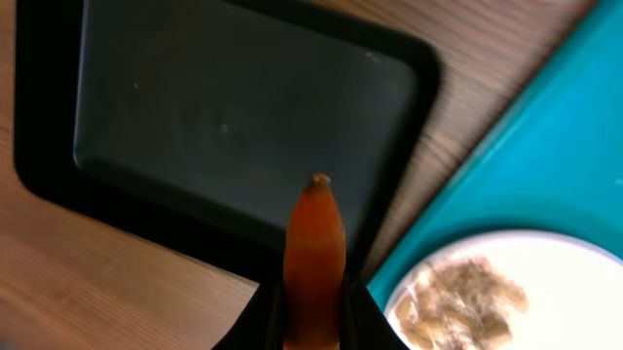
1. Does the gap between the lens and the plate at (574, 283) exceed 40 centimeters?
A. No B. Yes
A.
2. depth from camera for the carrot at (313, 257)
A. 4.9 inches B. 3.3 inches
B.
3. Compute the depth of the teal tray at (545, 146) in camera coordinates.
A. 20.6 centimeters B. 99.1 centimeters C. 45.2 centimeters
A.
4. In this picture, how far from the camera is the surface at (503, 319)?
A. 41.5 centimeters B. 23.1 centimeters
B.
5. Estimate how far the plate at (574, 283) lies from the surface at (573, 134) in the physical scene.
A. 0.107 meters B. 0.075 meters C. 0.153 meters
A.
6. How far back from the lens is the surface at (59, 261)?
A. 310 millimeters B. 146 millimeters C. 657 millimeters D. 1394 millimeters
A.
